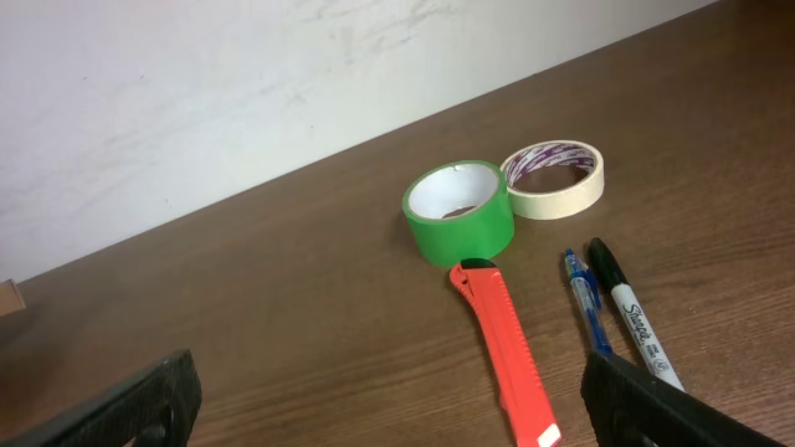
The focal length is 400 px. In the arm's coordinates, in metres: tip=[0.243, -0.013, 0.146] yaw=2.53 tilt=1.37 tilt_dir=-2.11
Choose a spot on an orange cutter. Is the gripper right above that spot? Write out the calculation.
Orange cutter: at (508, 348)
Spot straight below the gripper: below the picture
Error right in the picture ≈ 0.022 m
Error up in the picture ≈ 0.105 m
Picture right, in the arm's axes = (cos(yaw), sin(yaw)) = (cos(2.53), sin(2.53)) = (-0.819, 0.574)
Picture up, in the arm's axes = (-sin(yaw), cos(yaw)) = (-0.574, -0.819)
Move = error right × picture right + error up × picture up = 0.022 × (-0.819, 0.574) + 0.105 × (-0.574, -0.819) = (-0.078, -0.073) m
New position = tip + move = (0.243, -0.013) + (-0.078, -0.073) = (0.165, -0.086) m
Length of the move = √((-0.078)² + (-0.073)²) = 0.107 m
Lined up (within 0.02 m)? 0.107 ≥ 0.02, so no
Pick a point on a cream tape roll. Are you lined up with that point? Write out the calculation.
Cream tape roll: at (559, 191)
Spot straight below the gripper: below the picture
Error right in the picture ≈ 0.095 m
Error up in the picture ≈ 0.228 m
Picture right, in the arm's axes = (cos(yaw), sin(yaw)) = (cos(2.53), sin(2.53)) = (-0.819, 0.574)
Picture up, in the arm's axes = (-sin(yaw), cos(yaw)) = (-0.574, -0.819)
Move = error right × picture right + error up × picture up = 0.095 × (-0.819, 0.574) + 0.228 × (-0.574, -0.819) = (-0.209, -0.132) m
New position = tip + move = (0.243, -0.013) + (-0.209, -0.132) = (0.034, -0.145) m
Length of the move = √((-0.209)² + (-0.132)²) = 0.247 m
Lined up (within 0.02 m)? 0.247 ≥ 0.02, so no
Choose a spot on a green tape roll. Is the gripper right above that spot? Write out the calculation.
Green tape roll: at (466, 234)
Spot straight below the gripper: below the picture
Error right in the picture ≈ 0.013 m
Error up in the picture ≈ 0.195 m
Picture right, in the arm's axes = (cos(yaw), sin(yaw)) = (cos(2.53), sin(2.53)) = (-0.819, 0.574)
Picture up, in the arm's axes = (-sin(yaw), cos(yaw)) = (-0.574, -0.819)
Move = error right × picture right + error up × picture up = 0.013 × (-0.819, 0.574) + 0.195 × (-0.574, -0.819) = (-0.123, -0.152) m
New position = tip + move = (0.243, -0.013) + (-0.123, -0.152) = (0.120, -0.165) m
Length of the move = √((-0.123)² + (-0.152)²) = 0.196 m
Lined up (within 0.02 m)? 0.196 ≥ 0.02, so no
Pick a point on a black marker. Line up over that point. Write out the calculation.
Black marker: at (627, 312)
Spot straight below the gripper: below the picture
Error right in the picture ≈ 0.098 m
Error up in the picture ≈ 0.110 m
Picture right, in the arm's axes = (cos(yaw), sin(yaw)) = (cos(2.53), sin(2.53)) = (-0.819, 0.574)
Picture up, in the arm's axes = (-sin(yaw), cos(yaw)) = (-0.574, -0.819)
Move = error right × picture right + error up × picture up = 0.098 × (-0.819, 0.574) + 0.110 × (-0.574, -0.819) = (-0.143, -0.034) m
New position = tip + move = (0.243, -0.013) + (-0.143, -0.034) = (0.100, -0.047) m
Length of the move = √((-0.143)² + (-0.034)²) = 0.147 m
Lined up before moving (within 0.02 m)? 0.147 ≥ 0.02, so no
